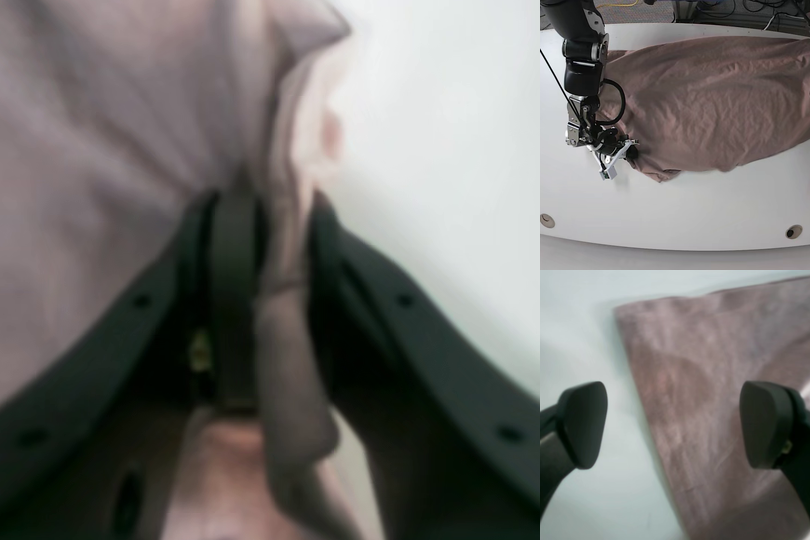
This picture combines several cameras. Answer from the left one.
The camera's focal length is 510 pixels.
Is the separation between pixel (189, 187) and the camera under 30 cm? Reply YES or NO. YES
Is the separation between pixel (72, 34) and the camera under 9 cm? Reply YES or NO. NO
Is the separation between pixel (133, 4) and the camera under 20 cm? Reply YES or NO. YES
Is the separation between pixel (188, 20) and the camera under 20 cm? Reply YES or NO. YES
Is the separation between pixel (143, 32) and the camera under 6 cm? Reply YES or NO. NO
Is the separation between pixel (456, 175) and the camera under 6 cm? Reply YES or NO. NO
